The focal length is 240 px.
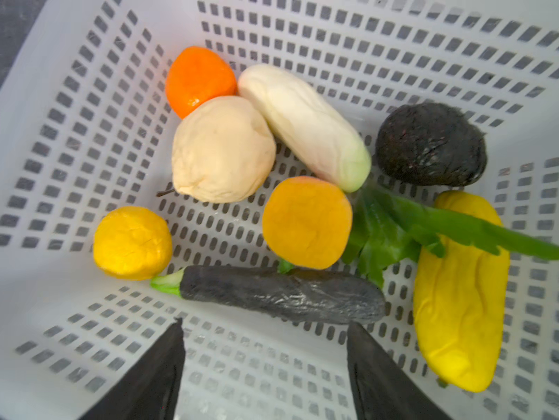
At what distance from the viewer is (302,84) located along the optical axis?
0.179 m

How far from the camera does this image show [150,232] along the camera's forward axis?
6.47 inches

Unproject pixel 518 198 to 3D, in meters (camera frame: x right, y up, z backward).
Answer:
(0.174, 0.008, -0.183)

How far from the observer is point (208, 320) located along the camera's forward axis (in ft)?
0.597

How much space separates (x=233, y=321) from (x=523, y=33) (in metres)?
0.255

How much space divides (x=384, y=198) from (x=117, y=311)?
202 mm

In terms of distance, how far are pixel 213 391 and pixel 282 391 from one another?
4.3cm

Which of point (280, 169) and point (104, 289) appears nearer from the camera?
point (104, 289)

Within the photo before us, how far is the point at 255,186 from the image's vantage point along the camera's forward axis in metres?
0.174

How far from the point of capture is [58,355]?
0.117m

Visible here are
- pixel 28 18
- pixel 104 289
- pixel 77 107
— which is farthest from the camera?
pixel 28 18

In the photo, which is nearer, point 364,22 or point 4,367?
point 4,367

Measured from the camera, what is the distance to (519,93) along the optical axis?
168mm

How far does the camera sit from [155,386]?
71 millimetres

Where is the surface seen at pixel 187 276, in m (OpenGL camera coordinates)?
(-0.068, -0.046, -0.171)

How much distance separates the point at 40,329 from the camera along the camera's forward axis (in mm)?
124

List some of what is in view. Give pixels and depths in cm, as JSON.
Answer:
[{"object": "food", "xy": [223, 149], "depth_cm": 14.7}, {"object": "basket", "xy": [16, 316], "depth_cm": 12.3}]

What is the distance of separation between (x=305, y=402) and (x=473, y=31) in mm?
230
